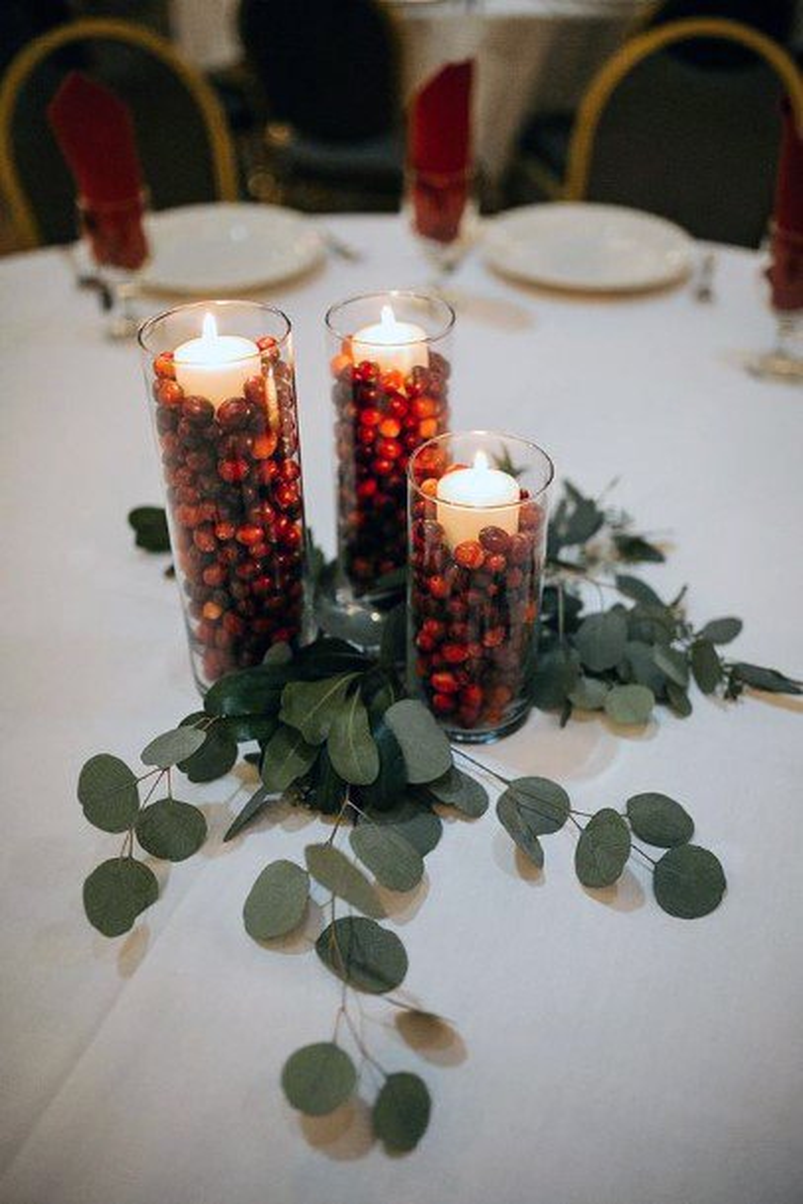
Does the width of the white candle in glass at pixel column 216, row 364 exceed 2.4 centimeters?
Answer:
Yes
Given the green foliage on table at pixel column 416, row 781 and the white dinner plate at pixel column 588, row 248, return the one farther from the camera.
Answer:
white dinner plate
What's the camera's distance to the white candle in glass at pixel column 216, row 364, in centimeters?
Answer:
103.4
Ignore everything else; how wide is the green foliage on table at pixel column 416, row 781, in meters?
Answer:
0.467
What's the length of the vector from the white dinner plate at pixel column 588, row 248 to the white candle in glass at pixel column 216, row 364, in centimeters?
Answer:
91.7
